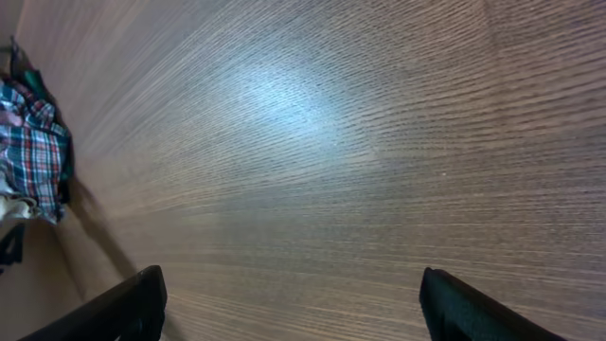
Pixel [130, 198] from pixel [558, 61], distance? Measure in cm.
50.2
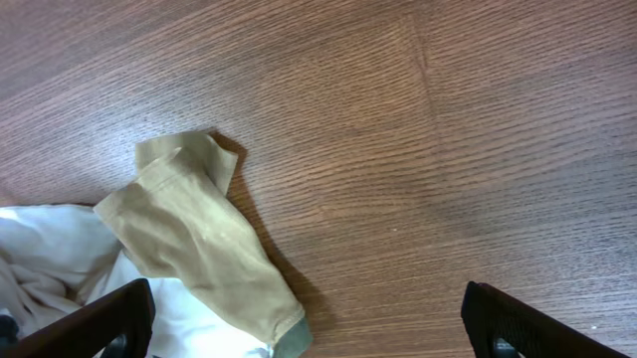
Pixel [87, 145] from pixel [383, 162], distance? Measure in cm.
20.6
